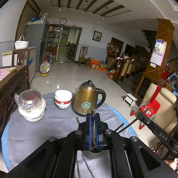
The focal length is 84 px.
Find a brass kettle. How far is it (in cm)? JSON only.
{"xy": [88, 98], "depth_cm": 50.7}
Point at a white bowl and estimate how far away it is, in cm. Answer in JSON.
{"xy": [33, 115], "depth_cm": 35.4}
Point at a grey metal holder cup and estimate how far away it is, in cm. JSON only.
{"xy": [90, 153], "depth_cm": 27.9}
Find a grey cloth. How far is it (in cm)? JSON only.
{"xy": [58, 123], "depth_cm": 46.1}
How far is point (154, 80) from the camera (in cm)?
163.3
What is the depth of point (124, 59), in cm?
280.7
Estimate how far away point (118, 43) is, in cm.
440.5
